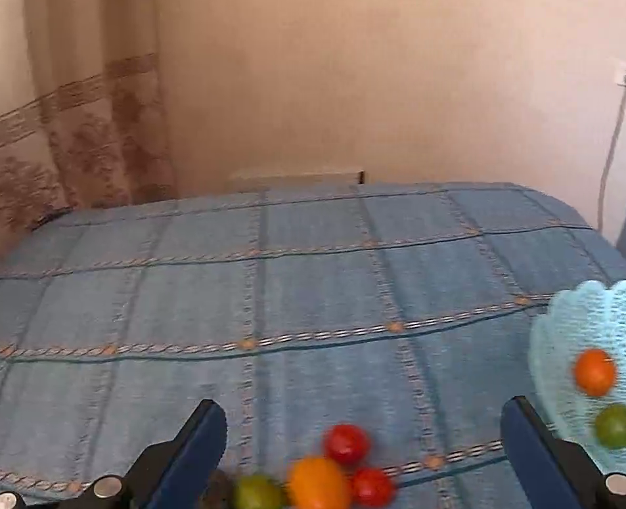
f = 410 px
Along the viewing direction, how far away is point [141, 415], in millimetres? 265
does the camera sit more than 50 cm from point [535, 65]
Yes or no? Yes
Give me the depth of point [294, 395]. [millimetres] 284
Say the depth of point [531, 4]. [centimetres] 90.5
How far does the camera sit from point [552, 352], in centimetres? 26.1
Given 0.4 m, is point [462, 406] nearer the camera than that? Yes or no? Yes
